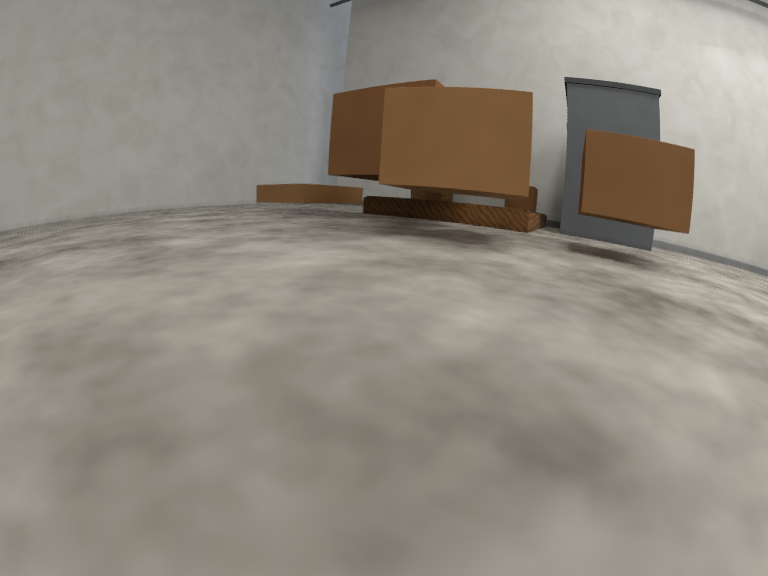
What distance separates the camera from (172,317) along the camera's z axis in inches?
11.96

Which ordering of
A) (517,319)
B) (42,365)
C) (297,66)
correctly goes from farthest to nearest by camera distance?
(297,66) → (517,319) → (42,365)

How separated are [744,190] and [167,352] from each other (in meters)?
4.847

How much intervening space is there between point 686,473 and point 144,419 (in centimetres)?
32.5

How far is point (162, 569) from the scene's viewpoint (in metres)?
0.071

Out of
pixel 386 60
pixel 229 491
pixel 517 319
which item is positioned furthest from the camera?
pixel 386 60

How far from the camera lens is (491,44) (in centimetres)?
333.9

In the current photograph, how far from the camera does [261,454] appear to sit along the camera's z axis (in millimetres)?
147

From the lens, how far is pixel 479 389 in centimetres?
22.3

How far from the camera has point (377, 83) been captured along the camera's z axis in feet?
14.185

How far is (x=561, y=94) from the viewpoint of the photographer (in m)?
3.081

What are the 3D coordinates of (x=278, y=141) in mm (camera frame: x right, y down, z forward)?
(-1663, -2310, 4695)

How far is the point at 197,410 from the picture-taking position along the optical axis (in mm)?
171

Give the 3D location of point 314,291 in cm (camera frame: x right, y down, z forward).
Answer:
(-9.2, 0.5, 43.2)

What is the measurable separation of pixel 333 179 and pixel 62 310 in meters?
6.109

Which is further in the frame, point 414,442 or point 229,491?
point 414,442

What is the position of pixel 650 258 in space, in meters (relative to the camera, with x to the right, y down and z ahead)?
(1.428, -0.158, 1.369)

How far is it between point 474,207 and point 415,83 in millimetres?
908

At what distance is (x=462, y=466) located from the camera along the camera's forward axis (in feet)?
0.489

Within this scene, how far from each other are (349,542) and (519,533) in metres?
0.071

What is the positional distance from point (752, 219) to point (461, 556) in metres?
4.759

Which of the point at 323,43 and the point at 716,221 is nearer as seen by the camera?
the point at 716,221

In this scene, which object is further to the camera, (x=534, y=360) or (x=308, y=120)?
(x=308, y=120)
